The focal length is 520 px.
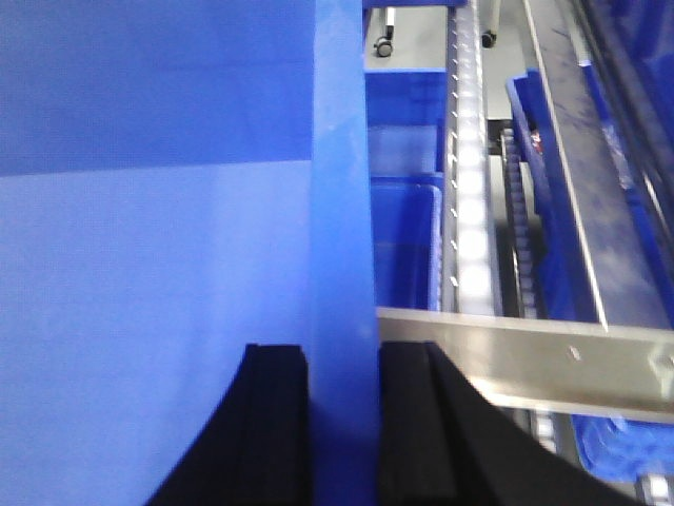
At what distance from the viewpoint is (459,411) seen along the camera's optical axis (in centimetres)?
8.5

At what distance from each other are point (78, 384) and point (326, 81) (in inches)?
8.74

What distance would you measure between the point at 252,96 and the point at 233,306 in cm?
11.4

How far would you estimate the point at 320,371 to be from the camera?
10.5 centimetres

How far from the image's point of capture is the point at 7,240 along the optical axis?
1.062ft

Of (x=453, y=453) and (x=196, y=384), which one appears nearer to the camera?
(x=453, y=453)

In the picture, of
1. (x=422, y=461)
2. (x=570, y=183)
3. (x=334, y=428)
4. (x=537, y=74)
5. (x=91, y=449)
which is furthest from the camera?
(x=537, y=74)

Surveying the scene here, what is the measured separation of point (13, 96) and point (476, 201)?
0.331m

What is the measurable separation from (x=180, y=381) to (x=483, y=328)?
0.179m

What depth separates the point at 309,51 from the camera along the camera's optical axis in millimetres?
246

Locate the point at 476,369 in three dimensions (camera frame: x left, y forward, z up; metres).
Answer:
(-0.088, 0.328, -0.083)

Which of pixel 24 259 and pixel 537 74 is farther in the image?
pixel 537 74

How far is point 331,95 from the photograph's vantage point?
0.491 feet

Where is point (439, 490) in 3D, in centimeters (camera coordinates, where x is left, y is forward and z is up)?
(-1.4, 7.1, -3.4)

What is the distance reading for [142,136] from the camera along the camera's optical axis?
0.300m

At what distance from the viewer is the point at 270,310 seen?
0.952 ft

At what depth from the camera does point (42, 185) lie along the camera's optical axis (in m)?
0.338

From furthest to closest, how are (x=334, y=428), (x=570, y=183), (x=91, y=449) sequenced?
(x=570, y=183), (x=91, y=449), (x=334, y=428)

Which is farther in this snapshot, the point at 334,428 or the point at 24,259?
the point at 24,259

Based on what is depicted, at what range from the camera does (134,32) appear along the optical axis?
0.233m

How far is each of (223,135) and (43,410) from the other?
0.583 feet

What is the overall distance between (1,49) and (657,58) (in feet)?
1.588

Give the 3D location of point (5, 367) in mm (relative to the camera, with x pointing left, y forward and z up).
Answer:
(182, 289, -71)
